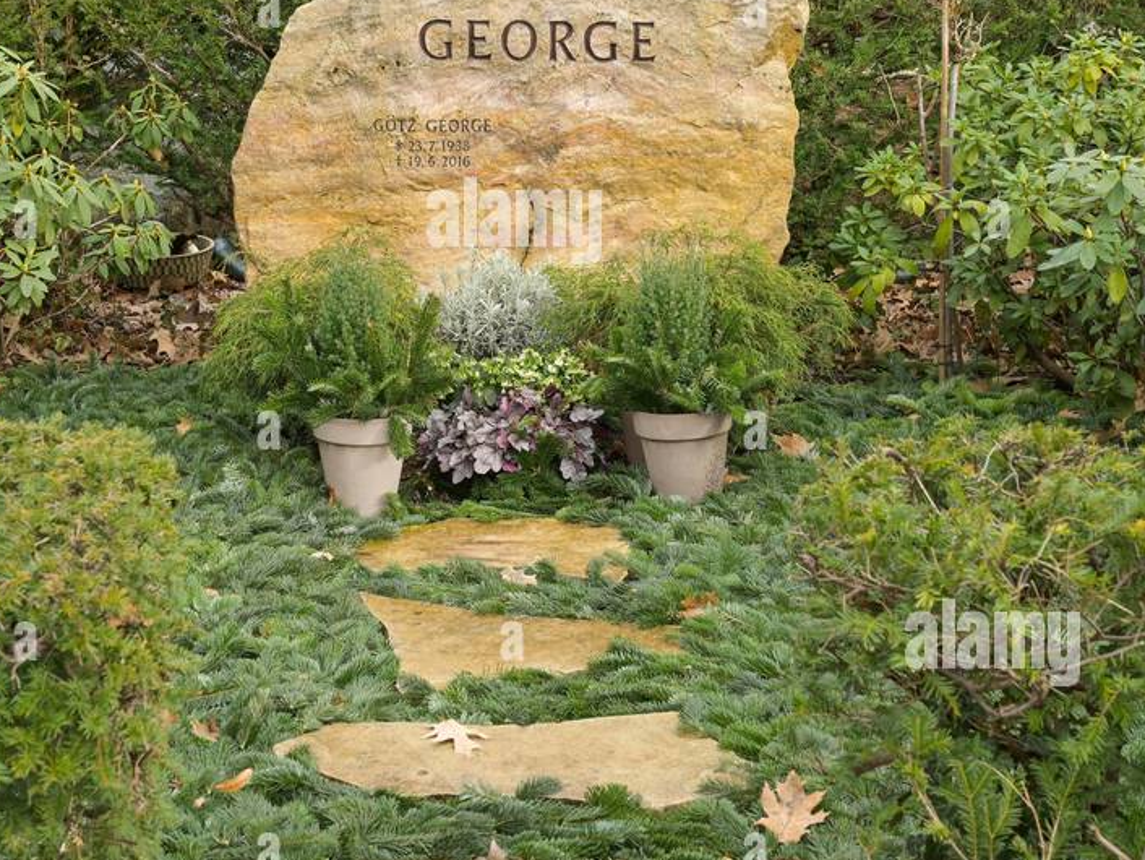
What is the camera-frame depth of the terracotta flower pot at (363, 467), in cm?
626.6
